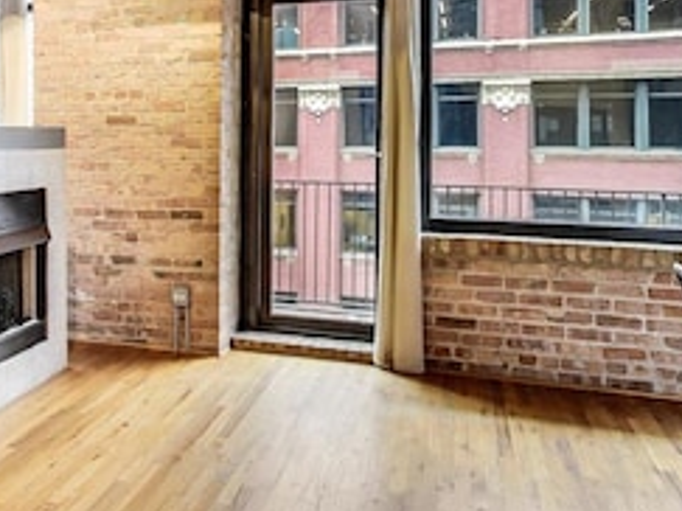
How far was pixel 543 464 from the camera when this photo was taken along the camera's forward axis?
11.5 ft

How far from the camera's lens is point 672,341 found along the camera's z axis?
175 inches

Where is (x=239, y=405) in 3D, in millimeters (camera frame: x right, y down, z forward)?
(-556, 737, 3860)

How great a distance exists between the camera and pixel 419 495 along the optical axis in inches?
123

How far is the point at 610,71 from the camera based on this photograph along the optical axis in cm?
443

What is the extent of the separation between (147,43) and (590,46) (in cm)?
259

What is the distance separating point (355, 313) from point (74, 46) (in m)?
2.52

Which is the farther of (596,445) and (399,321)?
(399,321)

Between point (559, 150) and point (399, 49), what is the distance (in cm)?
110

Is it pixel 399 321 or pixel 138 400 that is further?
pixel 399 321

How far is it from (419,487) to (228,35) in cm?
271

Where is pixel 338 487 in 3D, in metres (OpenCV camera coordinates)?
(-0.06, 0.89, 3.14)

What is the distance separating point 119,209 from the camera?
4.54m

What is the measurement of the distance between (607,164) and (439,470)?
84.8 inches

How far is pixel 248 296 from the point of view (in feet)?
16.0

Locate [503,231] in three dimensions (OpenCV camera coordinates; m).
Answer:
(0.90, -0.19, 4.66)

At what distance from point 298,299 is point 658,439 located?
6.79 ft

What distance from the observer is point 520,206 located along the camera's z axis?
15.3ft

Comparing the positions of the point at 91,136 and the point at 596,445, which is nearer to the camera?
the point at 596,445

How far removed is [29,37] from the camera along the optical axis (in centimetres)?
519

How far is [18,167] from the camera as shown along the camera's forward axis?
11.7ft
